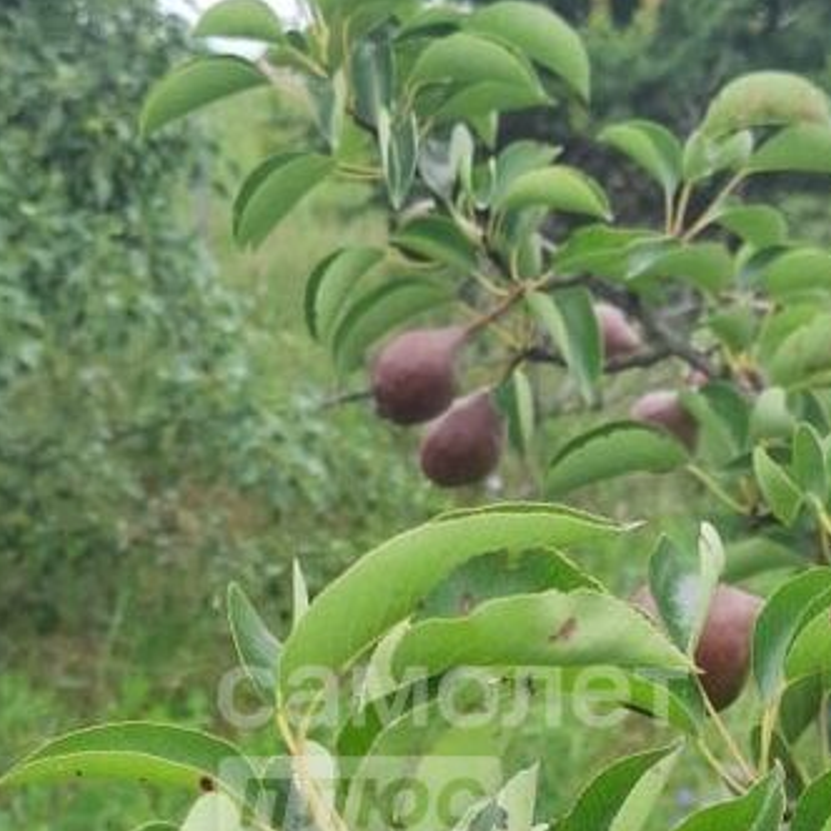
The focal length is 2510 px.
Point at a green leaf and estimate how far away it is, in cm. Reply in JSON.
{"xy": [419, 574], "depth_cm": 55.3}
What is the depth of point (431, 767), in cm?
58.8
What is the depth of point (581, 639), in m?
0.544
